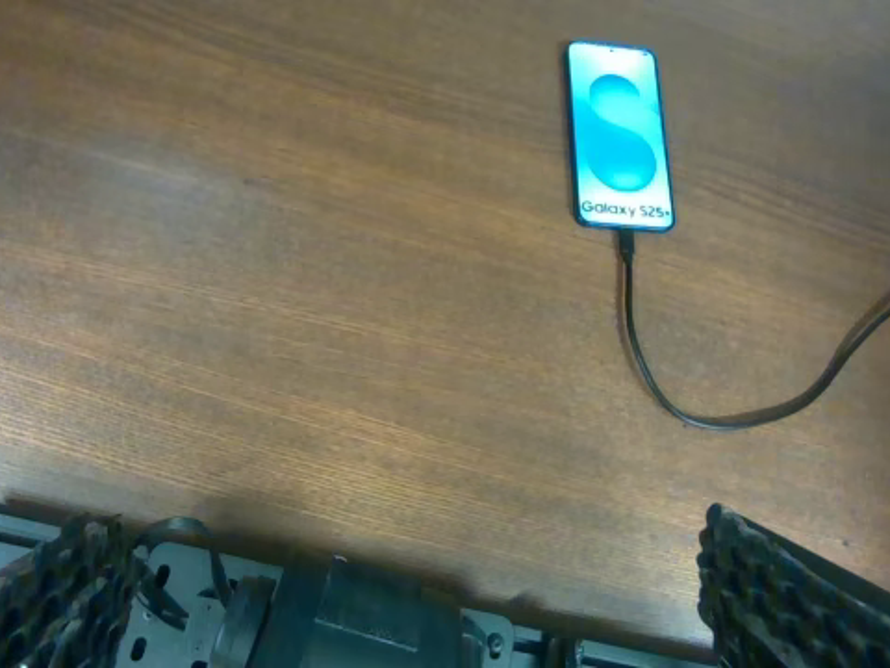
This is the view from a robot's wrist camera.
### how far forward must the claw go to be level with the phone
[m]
0.419

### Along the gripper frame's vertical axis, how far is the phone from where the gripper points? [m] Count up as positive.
+0.024

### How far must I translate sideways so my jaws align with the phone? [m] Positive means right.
+0.148

